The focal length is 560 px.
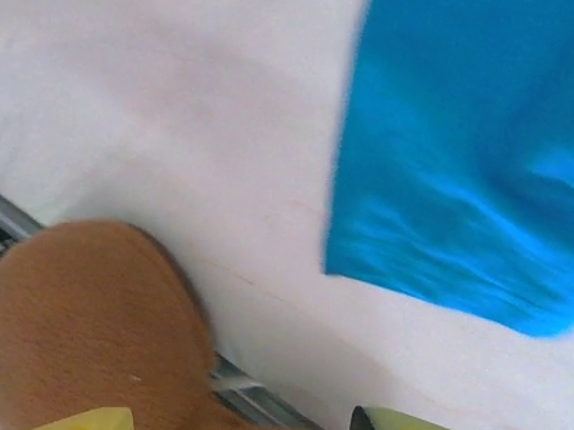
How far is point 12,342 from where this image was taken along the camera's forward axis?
0.221 meters

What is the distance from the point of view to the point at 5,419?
0.222m

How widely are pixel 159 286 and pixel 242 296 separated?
0.042 m

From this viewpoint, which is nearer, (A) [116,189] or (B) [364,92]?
(B) [364,92]

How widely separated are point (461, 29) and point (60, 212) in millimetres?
234

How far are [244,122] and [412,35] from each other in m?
0.079

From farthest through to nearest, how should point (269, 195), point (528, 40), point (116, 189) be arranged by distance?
1. point (116, 189)
2. point (269, 195)
3. point (528, 40)

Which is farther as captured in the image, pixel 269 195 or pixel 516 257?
pixel 269 195

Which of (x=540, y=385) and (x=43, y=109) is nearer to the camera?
(x=540, y=385)

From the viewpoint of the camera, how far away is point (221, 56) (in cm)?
22.2

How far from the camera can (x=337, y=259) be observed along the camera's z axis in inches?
9.01

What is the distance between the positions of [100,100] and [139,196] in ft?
0.162

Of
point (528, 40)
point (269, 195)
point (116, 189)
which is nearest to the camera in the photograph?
point (528, 40)

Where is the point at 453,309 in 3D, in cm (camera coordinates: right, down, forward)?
(6.1, 3.5, 21.2)

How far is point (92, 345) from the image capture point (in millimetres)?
221

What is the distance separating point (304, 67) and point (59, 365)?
0.150 metres

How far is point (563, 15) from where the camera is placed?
15.4cm

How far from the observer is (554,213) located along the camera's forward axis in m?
0.175

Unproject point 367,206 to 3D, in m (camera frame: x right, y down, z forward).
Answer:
(0.029, -0.003, 0.207)

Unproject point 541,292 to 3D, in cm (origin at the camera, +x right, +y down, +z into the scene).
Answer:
(8.1, 2.5, 18.7)

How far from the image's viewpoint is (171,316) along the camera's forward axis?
0.242 metres

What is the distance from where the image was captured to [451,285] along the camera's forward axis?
0.205 meters

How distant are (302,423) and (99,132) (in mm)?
176
